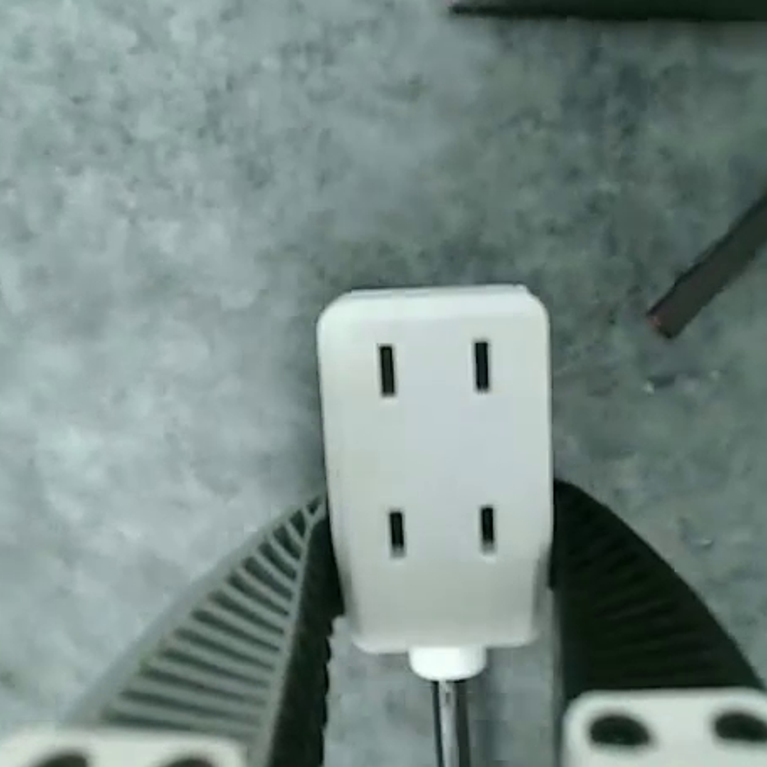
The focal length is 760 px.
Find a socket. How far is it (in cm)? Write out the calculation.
Location: (436, 421)
Edge pixels: (431, 287), (445, 649)
Span in pixels = sqrt((445 - 431)^2 + (649 - 287)^2) = 362 px
Real span ≈ 4.8 cm
Distance = focal length * real span / span in pixels = 760 * 4.8 / 362 = 10.1 cm
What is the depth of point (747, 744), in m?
0.07
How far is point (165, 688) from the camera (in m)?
0.08
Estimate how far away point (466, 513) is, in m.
0.10
